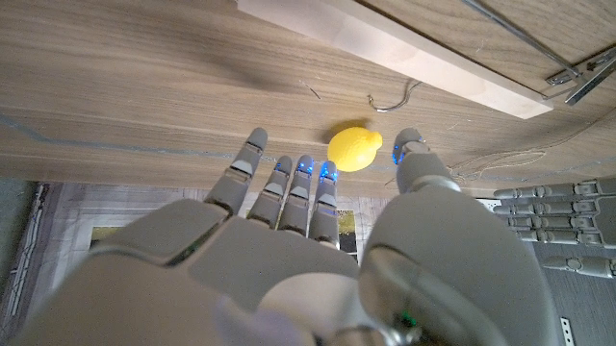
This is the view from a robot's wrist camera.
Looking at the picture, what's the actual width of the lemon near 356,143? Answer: Something like 0.067 m.
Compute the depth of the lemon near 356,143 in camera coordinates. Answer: About 0.287 m.
